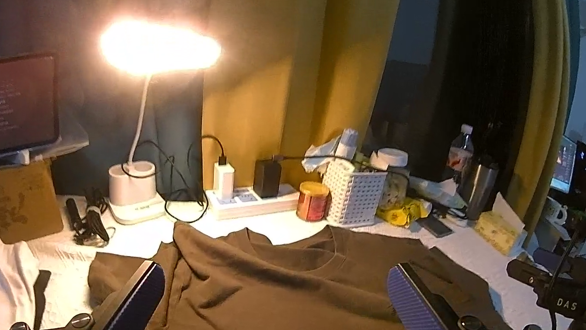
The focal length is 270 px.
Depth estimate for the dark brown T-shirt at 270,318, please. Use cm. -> 28.6
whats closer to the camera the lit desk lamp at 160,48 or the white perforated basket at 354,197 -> lit desk lamp
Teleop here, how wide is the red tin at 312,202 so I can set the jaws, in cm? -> 5.6
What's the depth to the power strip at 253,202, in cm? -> 49.5
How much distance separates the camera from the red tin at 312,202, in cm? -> 49.3
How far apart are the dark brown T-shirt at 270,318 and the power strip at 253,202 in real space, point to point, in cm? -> 24.8
